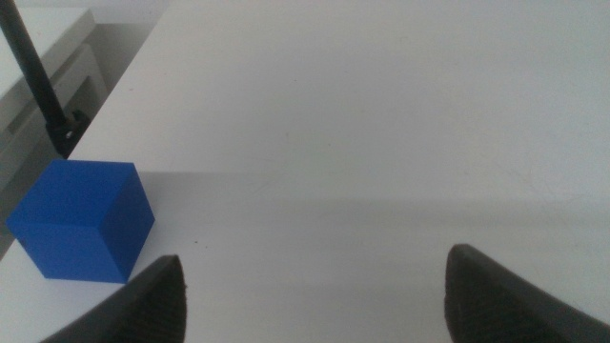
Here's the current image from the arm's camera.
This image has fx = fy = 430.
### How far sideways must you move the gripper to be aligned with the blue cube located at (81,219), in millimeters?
114 millimeters to the left

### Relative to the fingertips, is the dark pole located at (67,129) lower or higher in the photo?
Higher

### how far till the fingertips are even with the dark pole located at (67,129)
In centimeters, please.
Approximately 31.0 centimeters

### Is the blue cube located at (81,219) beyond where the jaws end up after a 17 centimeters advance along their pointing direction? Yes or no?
No

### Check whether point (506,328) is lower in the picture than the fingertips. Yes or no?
Yes

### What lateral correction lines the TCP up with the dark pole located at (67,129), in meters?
0.234 meters to the left

